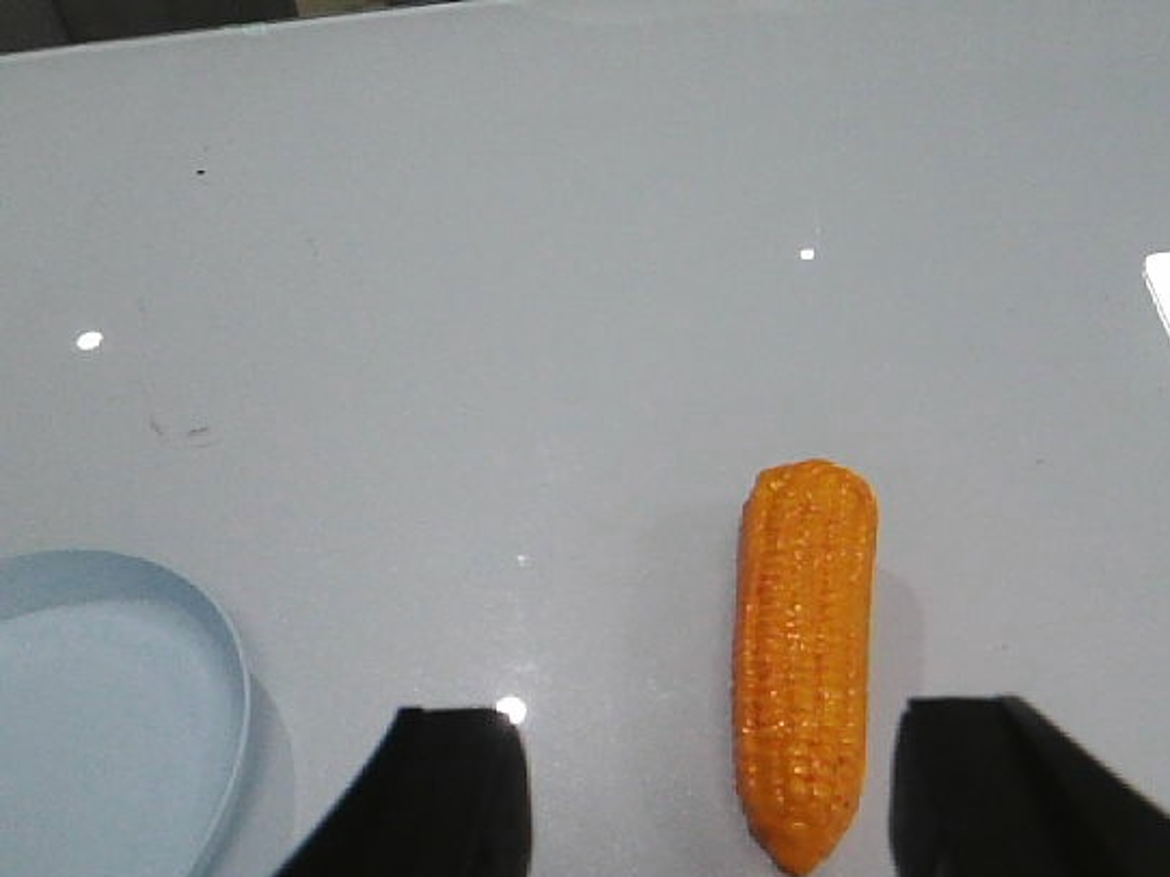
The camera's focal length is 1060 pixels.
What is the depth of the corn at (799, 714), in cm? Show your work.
Actual span ≈ 13.3 cm
Endpoints: (791, 873), (812, 461)
Span in the image = √((812 − 791)² + (873 − 461)²) = 413 px
Depth = focal length × actual span ÷ span in the image = 1060 × 13.3 ÷ 413 = 34.1 cm
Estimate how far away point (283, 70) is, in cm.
67.7
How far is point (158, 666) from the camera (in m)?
0.38
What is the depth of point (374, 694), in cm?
36.6
